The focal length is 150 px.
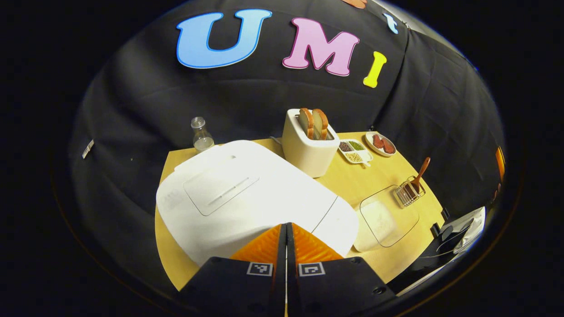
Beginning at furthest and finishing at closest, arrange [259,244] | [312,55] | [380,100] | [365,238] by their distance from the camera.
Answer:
[380,100] > [312,55] > [365,238] > [259,244]

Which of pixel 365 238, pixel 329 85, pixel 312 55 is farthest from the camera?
pixel 329 85

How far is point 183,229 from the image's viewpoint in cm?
12.9

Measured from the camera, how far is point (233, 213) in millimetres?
162

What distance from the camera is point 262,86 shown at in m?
0.487

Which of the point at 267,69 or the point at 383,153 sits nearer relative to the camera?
the point at 267,69

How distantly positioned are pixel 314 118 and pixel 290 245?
390mm

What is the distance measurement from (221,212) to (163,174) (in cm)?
45.0

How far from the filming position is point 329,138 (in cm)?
40.3

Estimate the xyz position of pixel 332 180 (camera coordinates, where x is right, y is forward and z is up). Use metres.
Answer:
(0.175, 0.479, -0.088)

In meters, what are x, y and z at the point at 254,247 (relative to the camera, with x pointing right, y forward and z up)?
(-0.023, 0.094, -0.080)

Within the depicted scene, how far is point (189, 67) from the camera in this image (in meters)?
0.308

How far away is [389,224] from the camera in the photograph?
0.324m

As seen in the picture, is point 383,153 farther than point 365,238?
Yes

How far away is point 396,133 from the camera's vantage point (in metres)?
0.720

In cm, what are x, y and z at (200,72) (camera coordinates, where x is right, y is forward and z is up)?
(-27.6, 34.6, 32.6)

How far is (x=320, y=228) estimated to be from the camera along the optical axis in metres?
0.158

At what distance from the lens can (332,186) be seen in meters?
0.460

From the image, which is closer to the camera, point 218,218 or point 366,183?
point 218,218

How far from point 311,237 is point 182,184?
195 mm

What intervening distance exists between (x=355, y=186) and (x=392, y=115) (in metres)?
0.679

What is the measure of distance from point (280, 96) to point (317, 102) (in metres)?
0.191

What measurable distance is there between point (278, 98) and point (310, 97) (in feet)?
0.493
